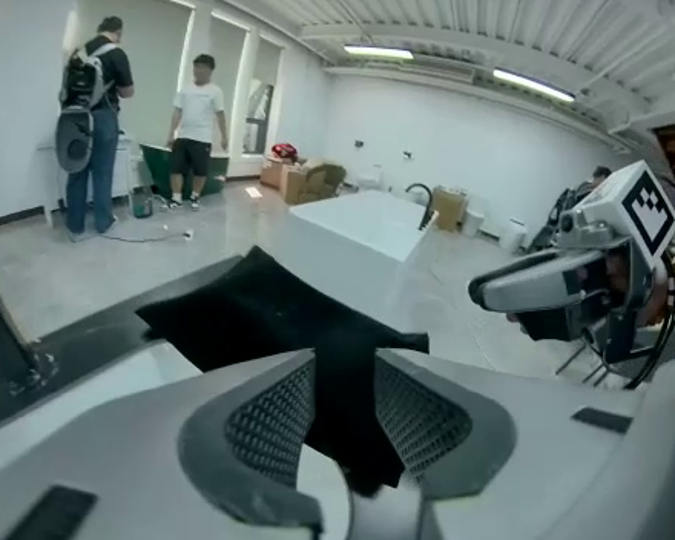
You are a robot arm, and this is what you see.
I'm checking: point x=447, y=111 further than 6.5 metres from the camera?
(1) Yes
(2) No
2
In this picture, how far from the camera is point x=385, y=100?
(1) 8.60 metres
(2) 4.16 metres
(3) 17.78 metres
2
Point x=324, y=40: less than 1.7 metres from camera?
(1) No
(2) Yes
1
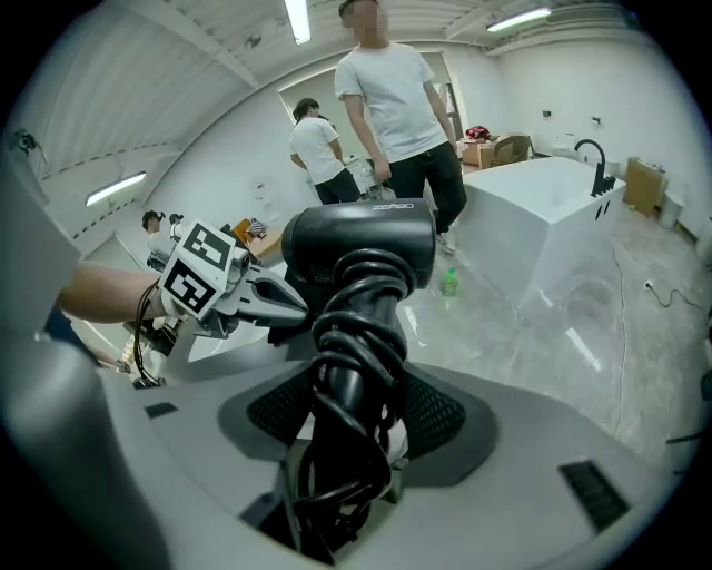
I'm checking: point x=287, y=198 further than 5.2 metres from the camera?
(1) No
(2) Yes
1
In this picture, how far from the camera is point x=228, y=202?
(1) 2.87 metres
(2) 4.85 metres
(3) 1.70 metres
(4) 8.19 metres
1
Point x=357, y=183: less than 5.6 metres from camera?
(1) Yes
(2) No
1
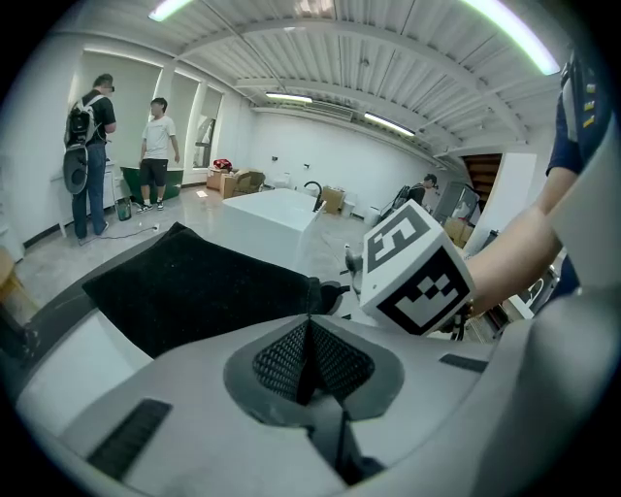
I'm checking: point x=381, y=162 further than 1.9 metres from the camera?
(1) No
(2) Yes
2
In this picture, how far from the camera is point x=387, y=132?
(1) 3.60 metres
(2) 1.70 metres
1
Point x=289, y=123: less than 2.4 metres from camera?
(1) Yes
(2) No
2
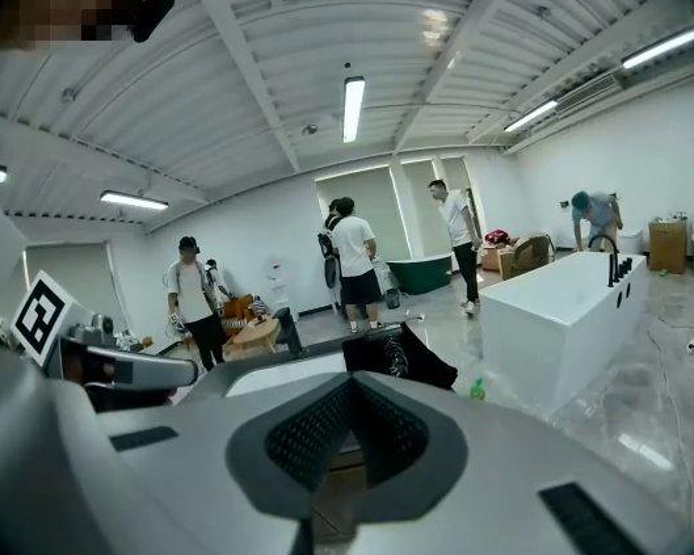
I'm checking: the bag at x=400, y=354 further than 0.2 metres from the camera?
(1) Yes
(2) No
1
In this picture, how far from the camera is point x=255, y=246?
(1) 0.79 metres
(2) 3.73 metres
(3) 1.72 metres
2
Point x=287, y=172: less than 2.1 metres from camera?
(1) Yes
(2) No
2
